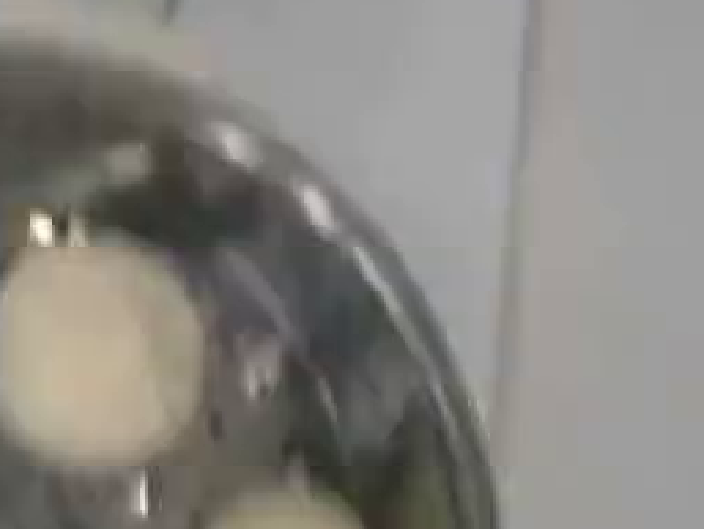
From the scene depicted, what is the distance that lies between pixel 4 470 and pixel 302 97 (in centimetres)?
33.6

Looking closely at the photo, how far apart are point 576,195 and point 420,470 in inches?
13.50

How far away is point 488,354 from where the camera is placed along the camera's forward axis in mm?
581

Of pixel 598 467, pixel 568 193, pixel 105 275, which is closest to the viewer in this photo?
pixel 105 275

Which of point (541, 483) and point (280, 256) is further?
point (541, 483)

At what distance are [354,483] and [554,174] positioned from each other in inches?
14.18

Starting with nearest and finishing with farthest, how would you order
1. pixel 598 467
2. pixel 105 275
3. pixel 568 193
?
1. pixel 105 275
2. pixel 598 467
3. pixel 568 193

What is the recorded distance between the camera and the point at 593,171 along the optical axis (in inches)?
23.44

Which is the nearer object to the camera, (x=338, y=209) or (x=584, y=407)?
(x=338, y=209)

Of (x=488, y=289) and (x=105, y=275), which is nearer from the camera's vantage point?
(x=105, y=275)

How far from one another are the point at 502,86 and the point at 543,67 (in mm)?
38

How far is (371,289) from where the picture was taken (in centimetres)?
28.9

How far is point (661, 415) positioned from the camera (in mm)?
499

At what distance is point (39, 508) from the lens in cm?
27.6

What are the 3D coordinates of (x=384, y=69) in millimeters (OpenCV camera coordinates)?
(17, -121, 592)

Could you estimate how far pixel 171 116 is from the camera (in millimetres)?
263

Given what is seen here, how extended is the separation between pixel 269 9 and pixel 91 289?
327 mm

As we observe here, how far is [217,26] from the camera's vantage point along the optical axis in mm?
532

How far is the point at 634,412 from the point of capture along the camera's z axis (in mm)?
513

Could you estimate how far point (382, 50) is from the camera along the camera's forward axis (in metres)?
0.594

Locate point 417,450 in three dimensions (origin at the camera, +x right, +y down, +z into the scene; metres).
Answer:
(0.021, 0.062, 0.298)

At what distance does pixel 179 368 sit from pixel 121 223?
0.053 meters

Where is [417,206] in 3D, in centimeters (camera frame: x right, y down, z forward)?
(3.8, -3.4, 58.0)
